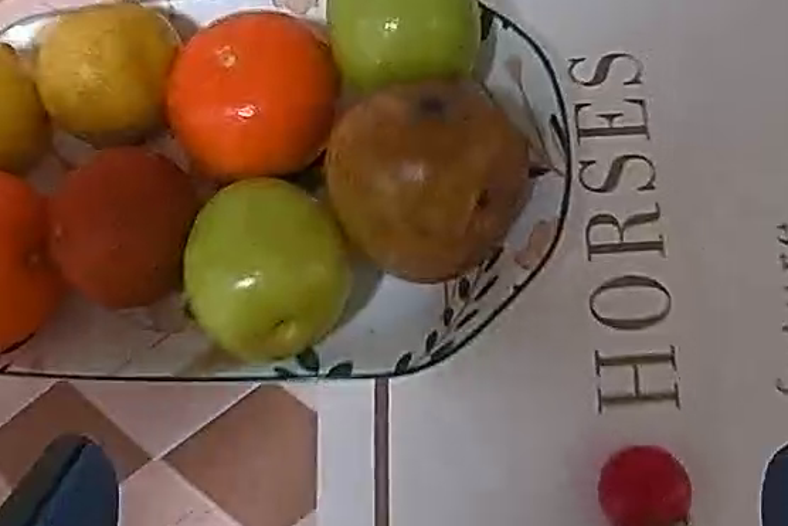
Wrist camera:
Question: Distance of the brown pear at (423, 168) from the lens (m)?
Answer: 0.258 m

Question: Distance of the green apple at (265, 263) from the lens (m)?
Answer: 0.263 m

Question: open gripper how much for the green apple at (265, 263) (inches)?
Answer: 2.1 in

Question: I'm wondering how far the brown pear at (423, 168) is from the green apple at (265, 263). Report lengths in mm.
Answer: 56 mm

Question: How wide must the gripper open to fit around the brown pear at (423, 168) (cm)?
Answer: 6.1 cm

